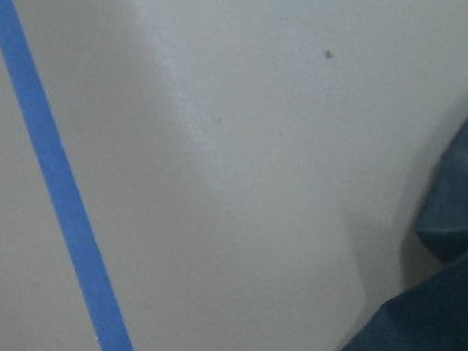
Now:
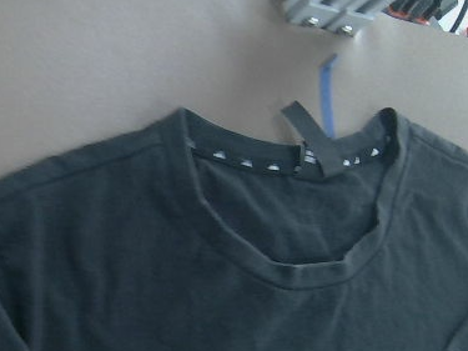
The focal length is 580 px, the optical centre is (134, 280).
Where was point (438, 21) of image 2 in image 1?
out of view
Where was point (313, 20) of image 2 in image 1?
out of view
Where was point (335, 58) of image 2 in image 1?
out of view
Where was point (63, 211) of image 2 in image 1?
out of view
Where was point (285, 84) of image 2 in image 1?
out of view
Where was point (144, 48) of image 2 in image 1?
out of view
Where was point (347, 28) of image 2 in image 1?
out of view
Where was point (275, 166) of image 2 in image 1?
out of view
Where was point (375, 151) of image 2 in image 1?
out of view
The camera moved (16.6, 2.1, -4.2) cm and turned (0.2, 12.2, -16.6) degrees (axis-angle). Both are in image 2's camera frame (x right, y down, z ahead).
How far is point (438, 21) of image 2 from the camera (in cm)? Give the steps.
Match in image 1: out of view, so can't triangulate
Estimated depth ≈ 58.5 cm
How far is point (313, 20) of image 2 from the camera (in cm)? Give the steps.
Match in image 1: out of view, so can't triangulate
Estimated depth ≈ 40.2 cm
